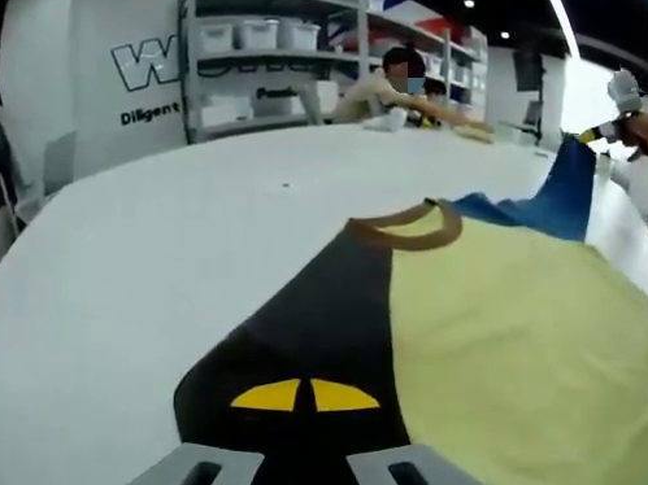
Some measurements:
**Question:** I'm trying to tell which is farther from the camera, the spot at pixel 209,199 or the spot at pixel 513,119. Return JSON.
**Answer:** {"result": "spot at pixel 513,119"}

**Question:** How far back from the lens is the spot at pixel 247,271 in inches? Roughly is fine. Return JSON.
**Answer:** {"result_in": 8}

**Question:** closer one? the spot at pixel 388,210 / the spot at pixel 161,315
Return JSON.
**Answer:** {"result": "spot at pixel 161,315"}

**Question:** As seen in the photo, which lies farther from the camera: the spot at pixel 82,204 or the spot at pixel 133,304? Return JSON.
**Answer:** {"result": "spot at pixel 82,204"}

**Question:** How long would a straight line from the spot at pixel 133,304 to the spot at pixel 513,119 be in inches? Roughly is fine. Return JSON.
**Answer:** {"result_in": 226}

